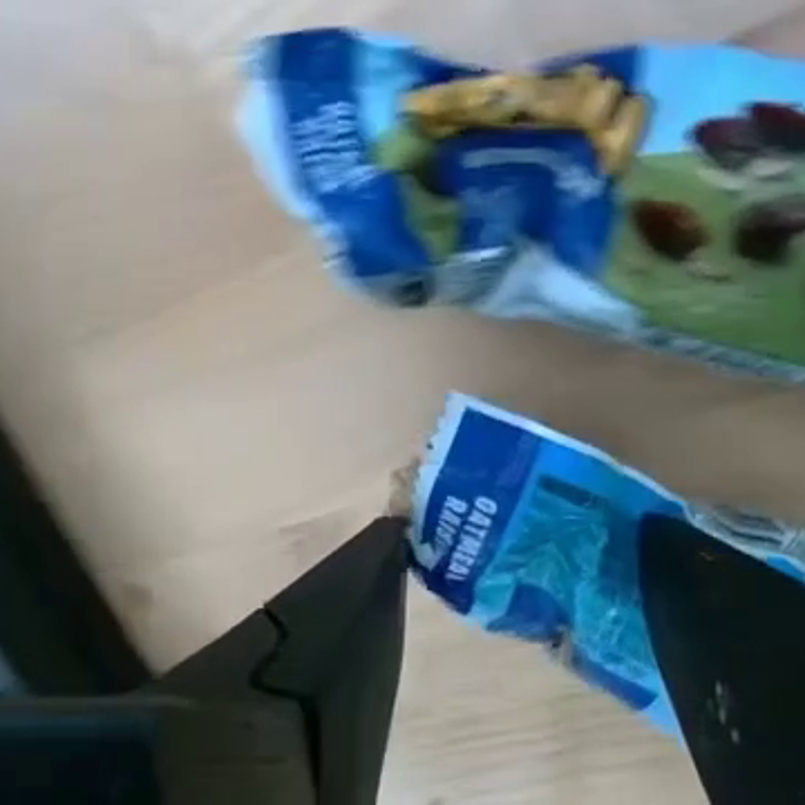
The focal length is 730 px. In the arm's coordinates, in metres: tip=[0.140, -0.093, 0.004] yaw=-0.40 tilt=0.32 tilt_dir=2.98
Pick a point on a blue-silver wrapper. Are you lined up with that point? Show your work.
Blue-silver wrapper: pixel (546, 537)
Where the gripper would land: (518, 536)
Error right in the picture ≈ 0.006 m
Error up in the picture ≈ 0.005 m
Picture right, in the arm's axes = (cos(yaw), sin(yaw)) = (cos(-0.40), sin(-0.40)) = (0.921, -0.389)
Picture up, in the arm's axes = (-sin(yaw), cos(yaw)) = (0.389, 0.921)
Move = error right × picture right + error up × picture up = 0.006 × (0.921, -0.389) + 0.005 × (0.389, 0.921) = (0.007, 0.002) m
New position = tip + move = (0.140, -0.093) + (0.007, 0.002) = (0.147, -0.091) m
Distance to move = √(0.007² + 0.002²) = 0.007 m
Lined up (within 0.02 m)? 0.007 < 0.02, so yes
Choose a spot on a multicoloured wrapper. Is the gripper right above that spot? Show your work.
Multicoloured wrapper: pixel (781, 224)
Where the gripper would land: (518, 536)
Error right in the picture ≈ 0.030 m
Error up in the picture ≈ 0.046 m
Picture right, in the arm's axes = (cos(yaw), sin(yaw)) = (cos(-0.40), sin(-0.40)) = (0.921, -0.389)
Picture up, in the arm's axes = (-sin(yaw), cos(yaw)) = (0.389, 0.921)
Move = error right × picture right + error up × picture up = 0.030 × (0.921, -0.389) + 0.046 × (0.389, 0.921) = (0.046, 0.031) m
New position = tip + move = (0.140, -0.093) + (0.046, 0.031) = (0.186, -0.062) m
Distance to move = √(0.046² + 0.031²) = 0.055 m
Lined up (within 0.02 m)? 0.055 ≥ 0.02, so no
